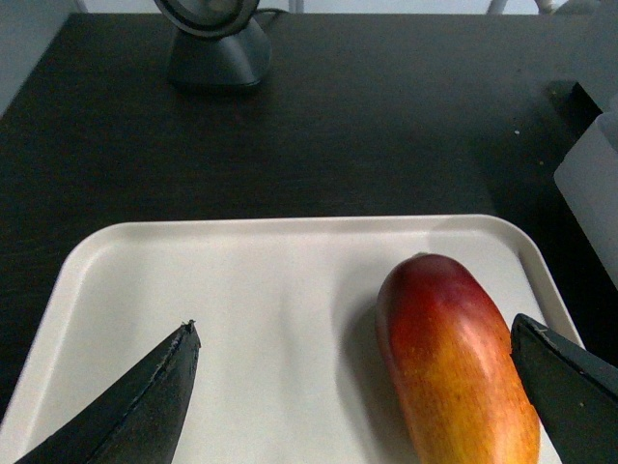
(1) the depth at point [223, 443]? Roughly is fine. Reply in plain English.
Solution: Maybe 7in.
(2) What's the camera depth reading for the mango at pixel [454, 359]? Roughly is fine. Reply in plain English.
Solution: 6in, roughly.
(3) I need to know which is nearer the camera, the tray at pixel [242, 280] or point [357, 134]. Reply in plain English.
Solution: The tray at pixel [242, 280] is closer to the camera.
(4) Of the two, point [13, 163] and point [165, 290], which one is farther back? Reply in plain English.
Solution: My answer is point [13, 163].
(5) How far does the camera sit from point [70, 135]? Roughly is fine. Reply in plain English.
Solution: 13in from the camera.
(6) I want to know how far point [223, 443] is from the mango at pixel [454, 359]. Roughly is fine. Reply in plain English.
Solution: Estimated: 5in.
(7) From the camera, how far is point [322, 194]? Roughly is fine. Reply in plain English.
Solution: Estimated at 11in.
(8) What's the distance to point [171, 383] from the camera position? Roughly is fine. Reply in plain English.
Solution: Maybe 3in.
